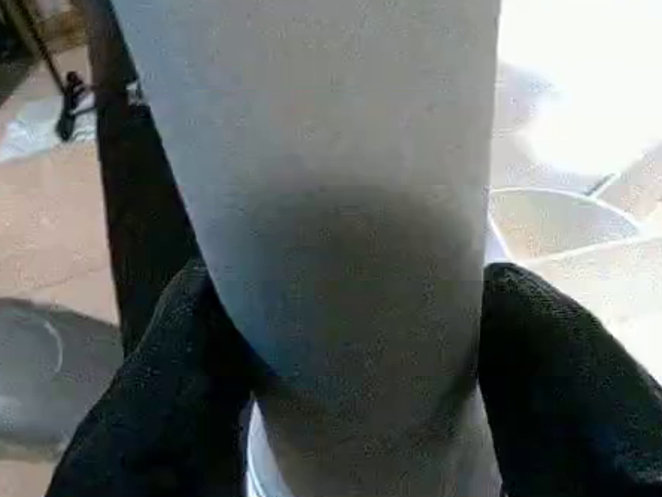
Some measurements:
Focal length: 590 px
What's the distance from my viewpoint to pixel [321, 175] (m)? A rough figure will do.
around 0.06 m
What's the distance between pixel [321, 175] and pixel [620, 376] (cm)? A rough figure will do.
around 5 cm
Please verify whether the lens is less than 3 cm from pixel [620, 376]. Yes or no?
no
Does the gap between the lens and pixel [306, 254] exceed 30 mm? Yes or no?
yes
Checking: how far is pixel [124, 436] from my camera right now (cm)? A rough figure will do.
around 7 cm
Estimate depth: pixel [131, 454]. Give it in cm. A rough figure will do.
around 7 cm
